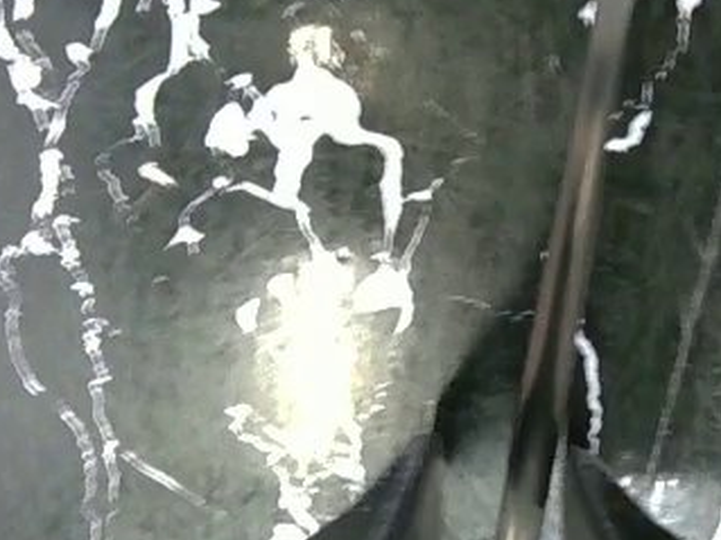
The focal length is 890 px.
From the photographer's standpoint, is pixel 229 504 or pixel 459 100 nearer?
pixel 459 100

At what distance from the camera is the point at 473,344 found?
14.4 centimetres

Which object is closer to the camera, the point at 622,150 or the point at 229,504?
the point at 622,150

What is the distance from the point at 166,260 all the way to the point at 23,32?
0.04 metres

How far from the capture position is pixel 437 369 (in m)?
0.15

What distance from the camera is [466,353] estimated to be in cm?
14.5

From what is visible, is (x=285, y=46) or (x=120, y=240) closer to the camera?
(x=285, y=46)

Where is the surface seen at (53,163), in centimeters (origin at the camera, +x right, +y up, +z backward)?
(-4.9, 1.7, -15.6)

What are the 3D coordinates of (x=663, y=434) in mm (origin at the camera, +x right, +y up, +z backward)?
(50, -27, -139)

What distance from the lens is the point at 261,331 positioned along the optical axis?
15.5 cm

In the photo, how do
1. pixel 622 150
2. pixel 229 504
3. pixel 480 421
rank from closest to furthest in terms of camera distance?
pixel 622 150 < pixel 480 421 < pixel 229 504

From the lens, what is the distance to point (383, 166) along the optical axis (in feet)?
0.45

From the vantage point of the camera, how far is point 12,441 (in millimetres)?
180

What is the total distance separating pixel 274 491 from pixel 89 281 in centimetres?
4.9

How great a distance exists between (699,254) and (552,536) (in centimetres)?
5.8

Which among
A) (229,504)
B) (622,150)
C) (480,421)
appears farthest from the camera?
(229,504)

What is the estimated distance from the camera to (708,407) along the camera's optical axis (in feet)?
0.44

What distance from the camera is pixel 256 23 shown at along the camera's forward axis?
0.14 metres

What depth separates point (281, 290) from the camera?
0.15 metres

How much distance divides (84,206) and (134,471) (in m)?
0.05

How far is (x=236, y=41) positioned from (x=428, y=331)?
5.3 centimetres

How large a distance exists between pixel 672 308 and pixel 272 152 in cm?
6.7

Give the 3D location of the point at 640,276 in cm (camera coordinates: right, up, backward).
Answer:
(4.3, -0.1, -13.1)
